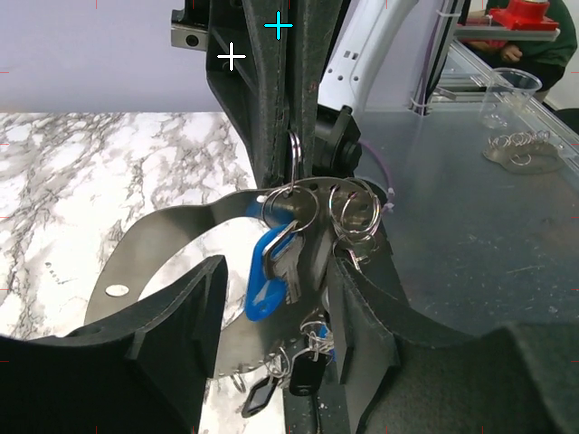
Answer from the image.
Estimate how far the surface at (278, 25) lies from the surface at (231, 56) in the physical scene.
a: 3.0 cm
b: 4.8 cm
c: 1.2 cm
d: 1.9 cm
a

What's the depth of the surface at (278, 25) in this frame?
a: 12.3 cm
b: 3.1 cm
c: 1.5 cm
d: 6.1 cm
a

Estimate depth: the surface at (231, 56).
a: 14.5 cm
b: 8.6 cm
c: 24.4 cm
a

